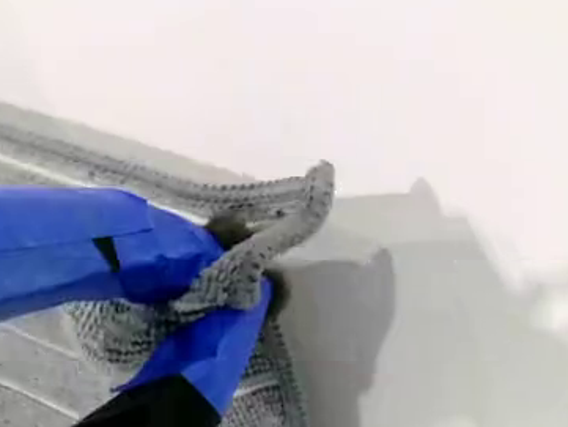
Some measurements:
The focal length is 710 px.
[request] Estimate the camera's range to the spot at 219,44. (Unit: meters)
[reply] ~0.189 meters
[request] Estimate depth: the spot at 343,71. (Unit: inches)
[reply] ~6.9 inches
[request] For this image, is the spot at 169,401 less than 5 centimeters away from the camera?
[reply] no
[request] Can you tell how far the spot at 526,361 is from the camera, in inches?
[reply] ~6.5 inches
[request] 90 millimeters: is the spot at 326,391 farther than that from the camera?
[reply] yes
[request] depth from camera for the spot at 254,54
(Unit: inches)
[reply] ~7.3 inches
